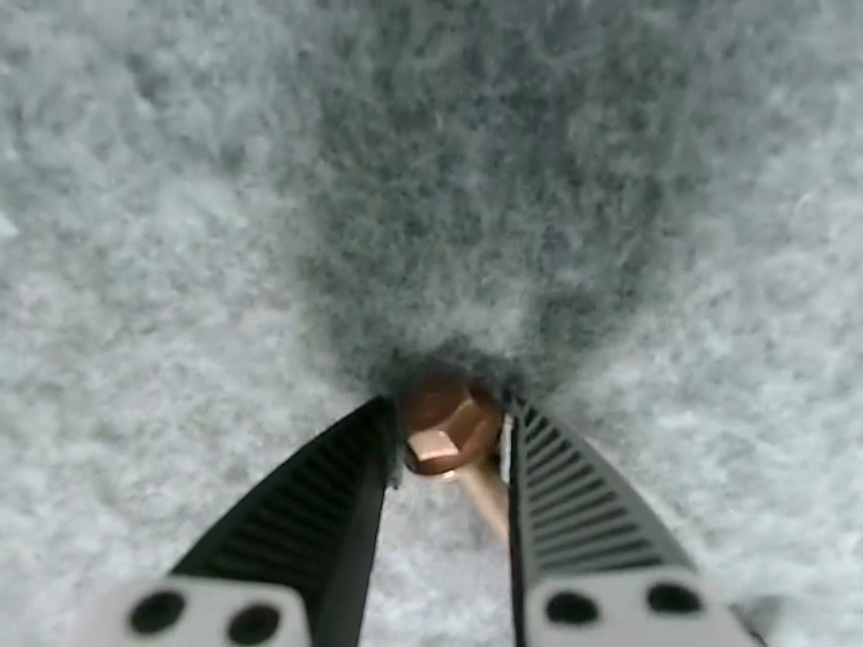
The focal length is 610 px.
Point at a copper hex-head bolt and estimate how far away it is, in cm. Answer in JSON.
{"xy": [451, 418], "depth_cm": 11.6}
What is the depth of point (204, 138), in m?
0.100
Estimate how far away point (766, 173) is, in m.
0.109
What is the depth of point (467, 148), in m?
0.104
